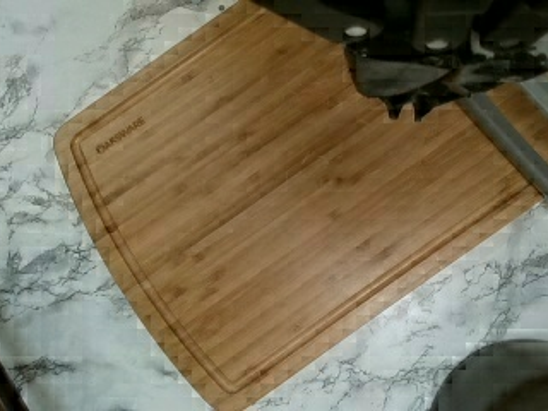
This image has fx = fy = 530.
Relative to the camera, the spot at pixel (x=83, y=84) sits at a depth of 49.7 cm.
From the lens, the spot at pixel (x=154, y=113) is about 47.6 cm away.
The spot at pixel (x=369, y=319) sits 43.1 cm from the camera.
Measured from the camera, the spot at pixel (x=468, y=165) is 42.8 cm away.
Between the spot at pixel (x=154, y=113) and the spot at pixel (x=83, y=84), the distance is 7.7 cm.
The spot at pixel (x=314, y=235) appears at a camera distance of 44.2 cm.
